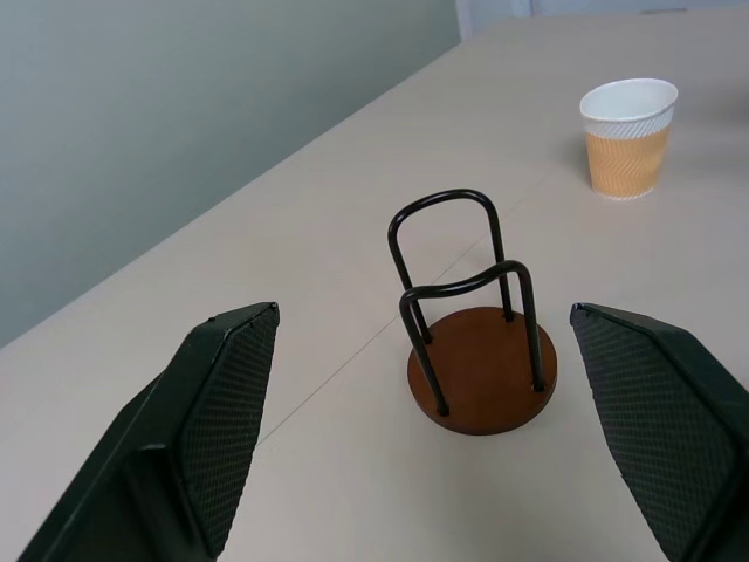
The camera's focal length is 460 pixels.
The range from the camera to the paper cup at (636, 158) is 37.7 cm.
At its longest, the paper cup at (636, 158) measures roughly 10.0 cm.
